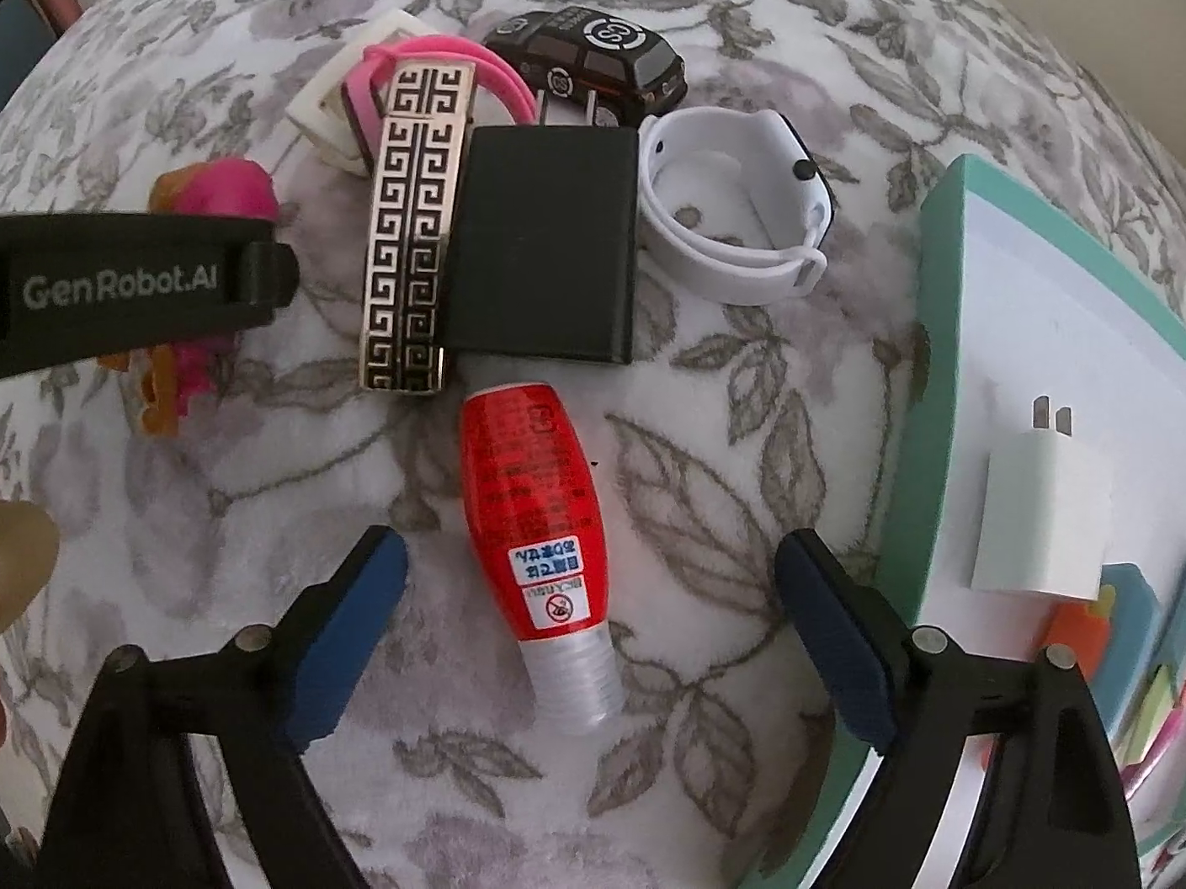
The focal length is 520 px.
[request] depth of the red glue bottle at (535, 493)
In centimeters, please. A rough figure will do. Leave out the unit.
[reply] 10
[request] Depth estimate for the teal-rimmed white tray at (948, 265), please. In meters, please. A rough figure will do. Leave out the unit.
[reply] 0.11
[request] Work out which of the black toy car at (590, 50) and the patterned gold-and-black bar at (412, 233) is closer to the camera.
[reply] patterned gold-and-black bar
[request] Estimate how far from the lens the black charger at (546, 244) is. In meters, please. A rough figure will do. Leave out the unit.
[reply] 0.10
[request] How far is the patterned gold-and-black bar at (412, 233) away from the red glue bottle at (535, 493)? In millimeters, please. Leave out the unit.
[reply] 63
